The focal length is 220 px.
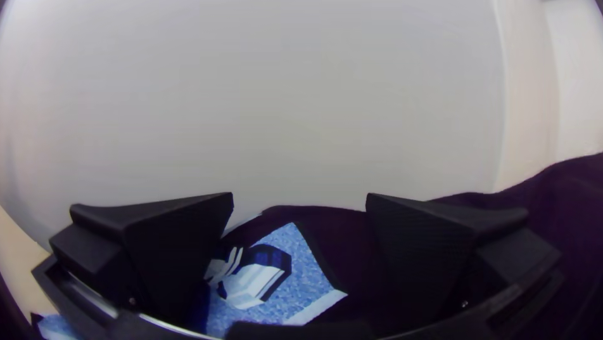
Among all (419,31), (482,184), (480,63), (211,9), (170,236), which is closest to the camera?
(170,236)

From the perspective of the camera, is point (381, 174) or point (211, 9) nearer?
point (211, 9)

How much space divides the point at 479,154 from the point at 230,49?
1.730 ft

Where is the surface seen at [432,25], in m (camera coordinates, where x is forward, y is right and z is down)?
(0.268, 0.236, -0.246)

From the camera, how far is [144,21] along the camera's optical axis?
0.193 metres

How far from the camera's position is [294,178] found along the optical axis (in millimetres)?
297

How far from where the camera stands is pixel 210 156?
0.881ft

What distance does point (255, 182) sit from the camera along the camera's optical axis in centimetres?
28.8

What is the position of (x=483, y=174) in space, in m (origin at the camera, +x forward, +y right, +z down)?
(0.393, 0.441, 0.027)

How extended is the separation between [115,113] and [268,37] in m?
0.251

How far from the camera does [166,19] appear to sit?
202 millimetres

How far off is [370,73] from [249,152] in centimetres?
20.0

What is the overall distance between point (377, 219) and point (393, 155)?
0.835 ft

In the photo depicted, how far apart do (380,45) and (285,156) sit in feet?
0.701

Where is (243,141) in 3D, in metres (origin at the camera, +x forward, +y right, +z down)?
(0.272, -0.075, -0.035)

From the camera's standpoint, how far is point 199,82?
0.240 meters

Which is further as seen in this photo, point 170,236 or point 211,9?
point 211,9

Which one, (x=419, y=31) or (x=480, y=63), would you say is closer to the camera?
(x=419, y=31)

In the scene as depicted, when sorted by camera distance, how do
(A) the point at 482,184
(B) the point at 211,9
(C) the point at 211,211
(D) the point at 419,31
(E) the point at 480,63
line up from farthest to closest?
(A) the point at 482,184 > (E) the point at 480,63 > (D) the point at 419,31 > (B) the point at 211,9 > (C) the point at 211,211

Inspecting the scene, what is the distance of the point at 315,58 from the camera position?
0.845 feet

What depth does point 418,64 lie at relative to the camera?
0.935 feet

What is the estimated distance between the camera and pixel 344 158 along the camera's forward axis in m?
0.303

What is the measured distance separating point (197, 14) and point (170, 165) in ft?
0.687
